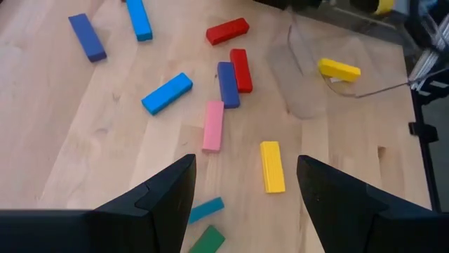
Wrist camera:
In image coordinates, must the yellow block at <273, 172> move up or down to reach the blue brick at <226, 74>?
up
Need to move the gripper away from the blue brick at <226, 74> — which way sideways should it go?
right
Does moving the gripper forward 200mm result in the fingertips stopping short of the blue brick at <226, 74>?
yes
